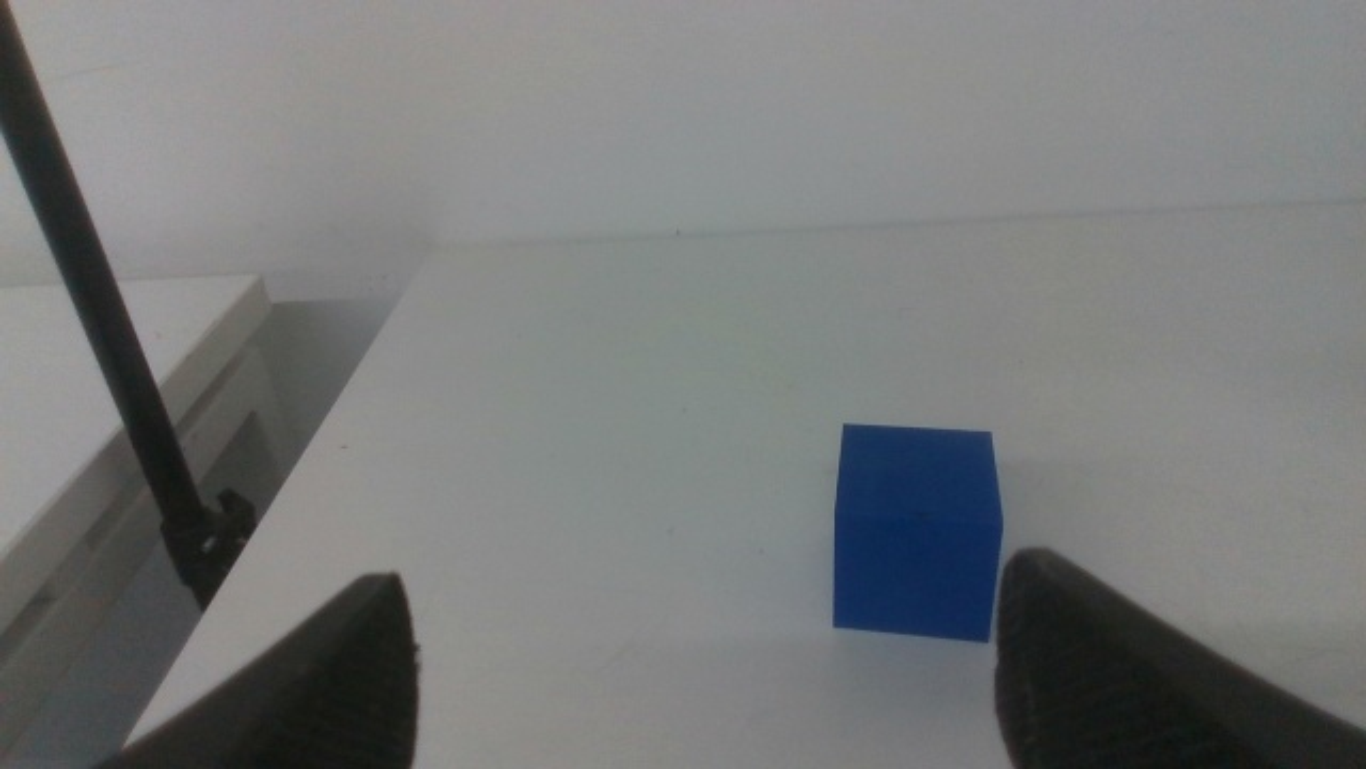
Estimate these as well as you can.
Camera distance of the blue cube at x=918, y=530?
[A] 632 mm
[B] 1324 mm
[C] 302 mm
C

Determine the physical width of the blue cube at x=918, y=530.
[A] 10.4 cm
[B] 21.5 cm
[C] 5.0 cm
C

